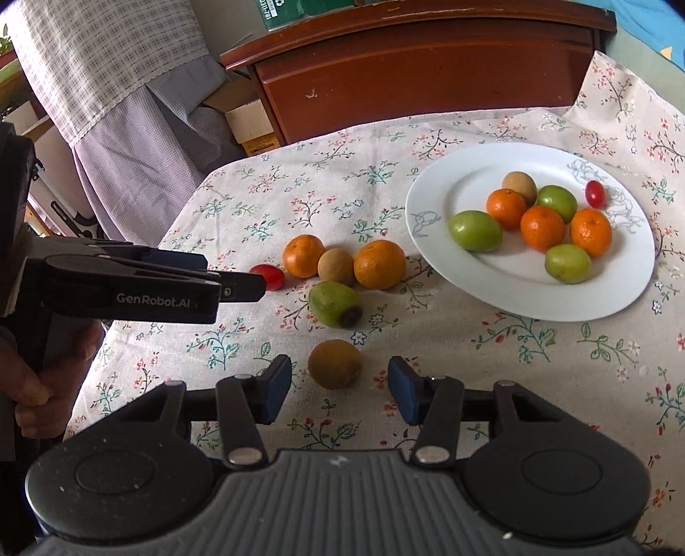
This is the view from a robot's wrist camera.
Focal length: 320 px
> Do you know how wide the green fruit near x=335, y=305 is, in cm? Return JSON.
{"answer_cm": 3.3}
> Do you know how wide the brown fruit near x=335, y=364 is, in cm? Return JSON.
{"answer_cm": 2.8}
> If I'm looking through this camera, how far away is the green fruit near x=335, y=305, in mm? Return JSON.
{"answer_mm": 187}
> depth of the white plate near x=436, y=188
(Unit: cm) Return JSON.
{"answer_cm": 24.7}
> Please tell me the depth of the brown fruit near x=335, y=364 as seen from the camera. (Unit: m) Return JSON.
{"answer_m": 0.163}
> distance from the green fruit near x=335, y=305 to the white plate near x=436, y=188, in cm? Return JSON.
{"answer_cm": 13.8}
